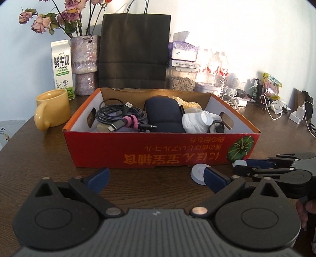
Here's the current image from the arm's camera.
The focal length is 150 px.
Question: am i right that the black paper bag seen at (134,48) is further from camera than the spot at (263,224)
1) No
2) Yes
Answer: 2) Yes

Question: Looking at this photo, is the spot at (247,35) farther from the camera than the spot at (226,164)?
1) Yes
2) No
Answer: 1) Yes

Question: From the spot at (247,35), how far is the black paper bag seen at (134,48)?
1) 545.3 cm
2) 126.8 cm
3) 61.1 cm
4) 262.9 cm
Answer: 3) 61.1 cm

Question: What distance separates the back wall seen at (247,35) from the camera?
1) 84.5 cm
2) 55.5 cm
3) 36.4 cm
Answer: 2) 55.5 cm

